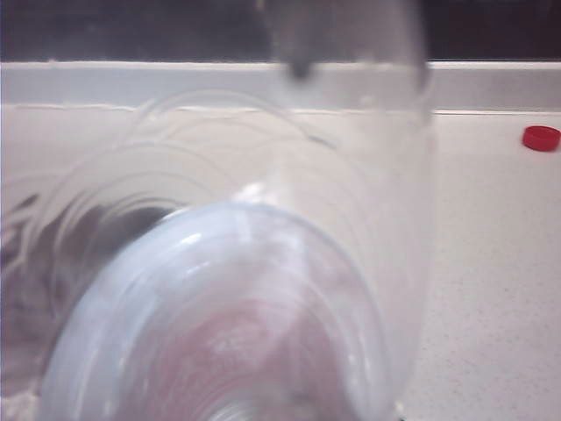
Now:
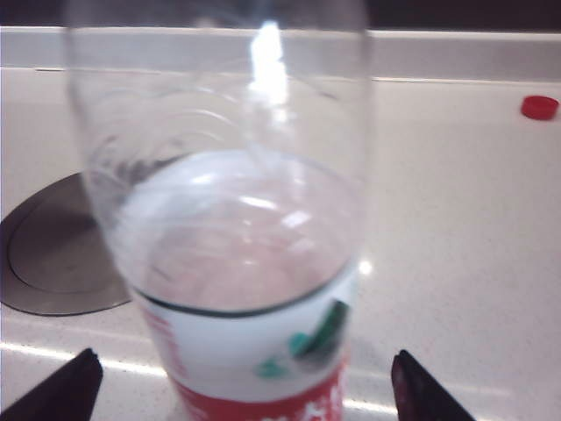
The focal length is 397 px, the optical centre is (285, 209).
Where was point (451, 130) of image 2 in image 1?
[451, 162]
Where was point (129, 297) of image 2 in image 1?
hidden
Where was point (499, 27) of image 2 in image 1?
[494, 56]
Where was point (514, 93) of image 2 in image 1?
[514, 123]
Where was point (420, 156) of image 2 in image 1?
[419, 191]
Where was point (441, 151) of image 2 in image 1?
[441, 185]
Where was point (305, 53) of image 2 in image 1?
[296, 84]
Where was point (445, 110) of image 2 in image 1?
[443, 142]
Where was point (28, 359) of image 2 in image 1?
out of view
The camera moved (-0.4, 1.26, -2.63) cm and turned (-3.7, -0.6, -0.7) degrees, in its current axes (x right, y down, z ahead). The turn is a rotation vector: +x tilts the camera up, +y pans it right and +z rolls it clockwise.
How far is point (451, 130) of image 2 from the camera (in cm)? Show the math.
Match in image 1: (451, 162)
Lens distortion: small
With the camera's turn undone = (451, 162) rotated by (3.7, 0.6, 0.7) degrees = (458, 138)
Shift in y = 138 − 130 = 8 px, too small to triangulate
Depth by eye ≈ 40.8 cm
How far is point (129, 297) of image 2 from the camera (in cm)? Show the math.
Match in image 1: hidden, so can't triangulate
Depth by eye ≈ 25.2 cm
